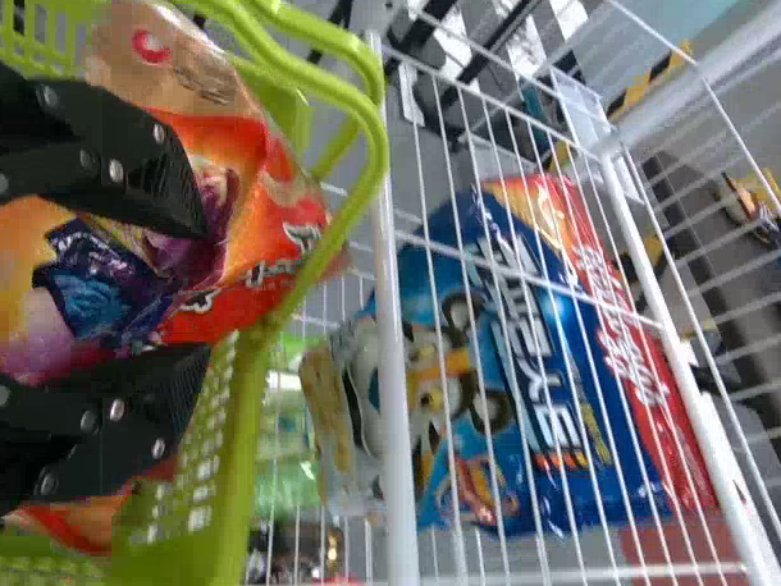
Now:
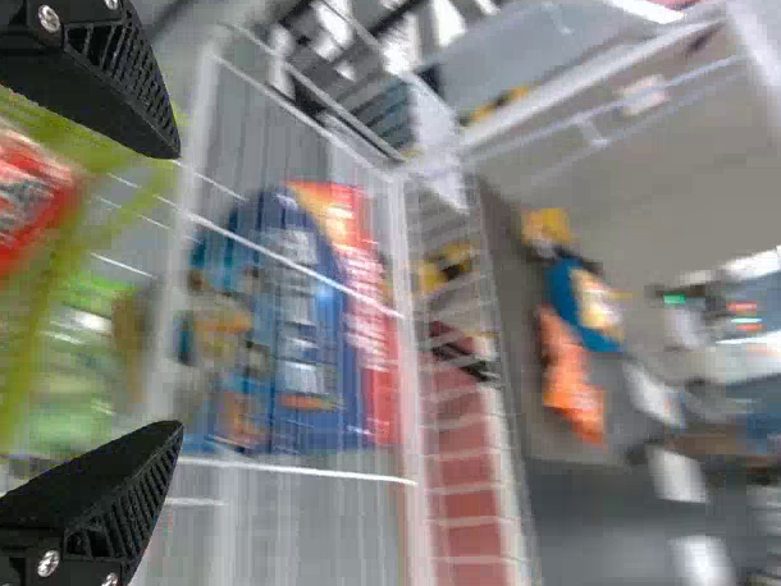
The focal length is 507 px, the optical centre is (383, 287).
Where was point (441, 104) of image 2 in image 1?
[583, 91]
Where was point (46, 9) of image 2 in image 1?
on the gripper
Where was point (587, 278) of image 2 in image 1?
out of view
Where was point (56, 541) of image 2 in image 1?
on the gripper
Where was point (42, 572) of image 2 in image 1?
on the gripper
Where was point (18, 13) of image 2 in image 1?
on the gripper
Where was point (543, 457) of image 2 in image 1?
out of view
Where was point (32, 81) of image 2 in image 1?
on the gripper
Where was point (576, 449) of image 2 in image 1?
out of view
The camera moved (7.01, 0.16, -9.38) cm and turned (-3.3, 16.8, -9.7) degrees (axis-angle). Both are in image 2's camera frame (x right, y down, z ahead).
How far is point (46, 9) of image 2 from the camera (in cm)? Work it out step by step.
Same point in image 1: it moves with the camera, so can't triangulate
Estimated depth ~ 9.3 cm
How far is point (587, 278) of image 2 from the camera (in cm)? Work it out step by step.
Same point in image 1: out of view, so can't triangulate
Estimated depth ~ 158.0 cm
